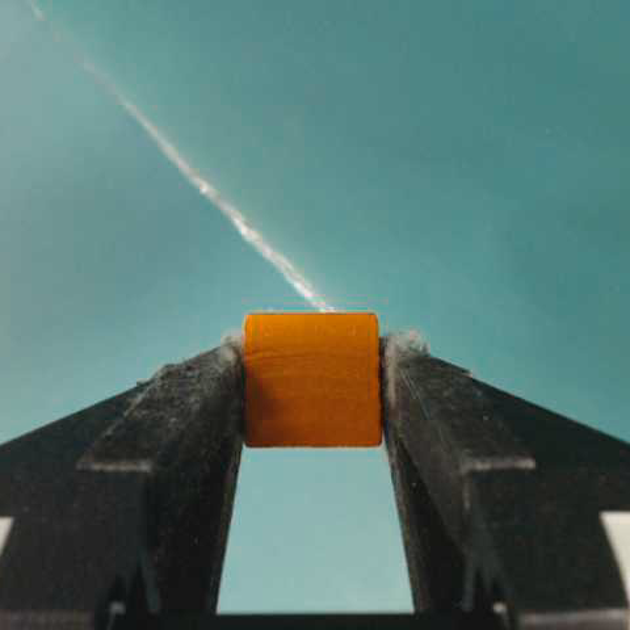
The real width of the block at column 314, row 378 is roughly 2 cm.
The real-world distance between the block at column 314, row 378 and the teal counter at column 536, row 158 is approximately 21 cm.
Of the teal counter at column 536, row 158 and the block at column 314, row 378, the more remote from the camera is the teal counter.
